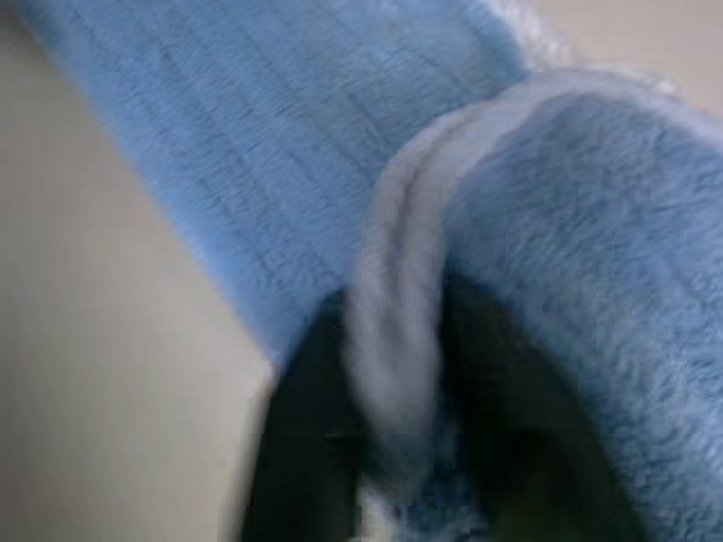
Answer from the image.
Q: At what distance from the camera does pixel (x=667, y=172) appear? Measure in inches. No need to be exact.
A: 4 in
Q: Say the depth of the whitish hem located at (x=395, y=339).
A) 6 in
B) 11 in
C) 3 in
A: C)
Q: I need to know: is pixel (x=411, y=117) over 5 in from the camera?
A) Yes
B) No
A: B)
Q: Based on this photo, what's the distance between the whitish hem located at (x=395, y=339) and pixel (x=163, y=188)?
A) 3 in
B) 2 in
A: A)
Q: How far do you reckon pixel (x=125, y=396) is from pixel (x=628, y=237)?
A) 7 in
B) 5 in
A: B)
